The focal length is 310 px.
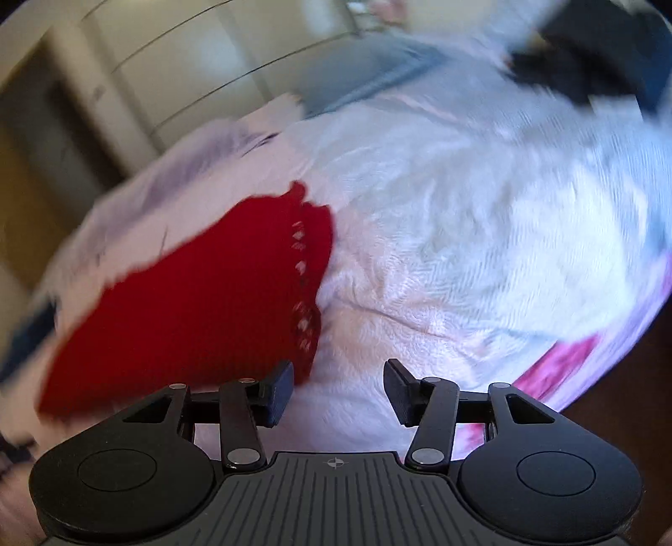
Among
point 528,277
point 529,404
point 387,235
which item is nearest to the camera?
point 529,404

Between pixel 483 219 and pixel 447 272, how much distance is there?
0.073m

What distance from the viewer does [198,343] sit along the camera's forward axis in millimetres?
266

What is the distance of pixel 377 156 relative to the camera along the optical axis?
0.455 m

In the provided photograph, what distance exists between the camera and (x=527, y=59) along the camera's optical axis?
45.5cm

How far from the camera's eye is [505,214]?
0.270 meters

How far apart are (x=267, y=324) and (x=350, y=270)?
9.7 centimetres

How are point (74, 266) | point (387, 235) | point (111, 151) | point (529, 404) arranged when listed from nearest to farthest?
point (529, 404)
point (387, 235)
point (74, 266)
point (111, 151)

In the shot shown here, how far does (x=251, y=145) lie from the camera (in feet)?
2.509

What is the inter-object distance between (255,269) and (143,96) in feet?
6.997

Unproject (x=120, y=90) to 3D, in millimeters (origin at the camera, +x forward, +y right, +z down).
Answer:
(1354, -1445, -1326)

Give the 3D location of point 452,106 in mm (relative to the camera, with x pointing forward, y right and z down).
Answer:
(522, 230, -376)

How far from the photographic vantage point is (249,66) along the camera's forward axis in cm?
168.8

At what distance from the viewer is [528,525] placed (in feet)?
0.110

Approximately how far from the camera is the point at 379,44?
2.247 feet

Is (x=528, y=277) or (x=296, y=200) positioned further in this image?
(x=296, y=200)

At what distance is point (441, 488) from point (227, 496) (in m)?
0.039

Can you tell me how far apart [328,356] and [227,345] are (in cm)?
9.0

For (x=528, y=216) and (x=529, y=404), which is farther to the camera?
(x=528, y=216)

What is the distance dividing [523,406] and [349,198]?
0.361 m

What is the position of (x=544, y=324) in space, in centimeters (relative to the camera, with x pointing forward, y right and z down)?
(21.1, 16.4, 2.6)

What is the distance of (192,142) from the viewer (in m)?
0.795

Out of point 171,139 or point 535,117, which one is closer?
point 535,117
